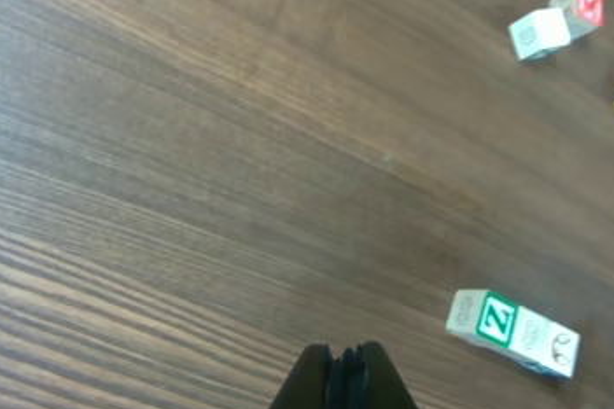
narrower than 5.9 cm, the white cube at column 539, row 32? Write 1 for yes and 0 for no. 1
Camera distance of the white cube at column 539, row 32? Somewhere near 42.9 cm.
